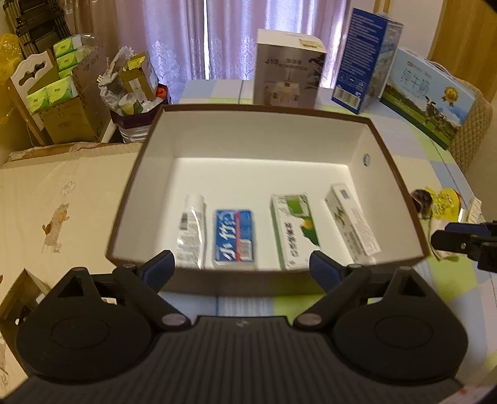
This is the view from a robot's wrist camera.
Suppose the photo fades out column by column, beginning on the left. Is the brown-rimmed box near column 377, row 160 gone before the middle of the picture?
No
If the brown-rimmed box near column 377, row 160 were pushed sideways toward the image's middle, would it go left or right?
Left
